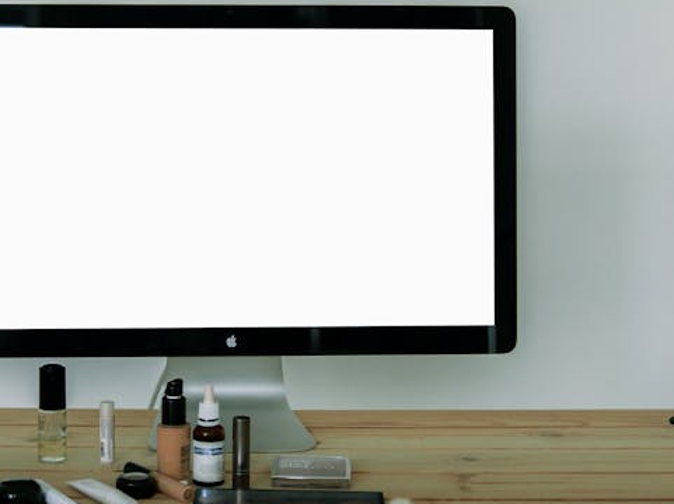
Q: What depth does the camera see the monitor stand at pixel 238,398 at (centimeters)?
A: Approx. 157.9 cm.
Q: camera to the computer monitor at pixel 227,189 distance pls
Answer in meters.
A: Approx. 1.527 m.
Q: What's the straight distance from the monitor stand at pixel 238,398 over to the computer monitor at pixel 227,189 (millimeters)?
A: Approx. 234 mm.
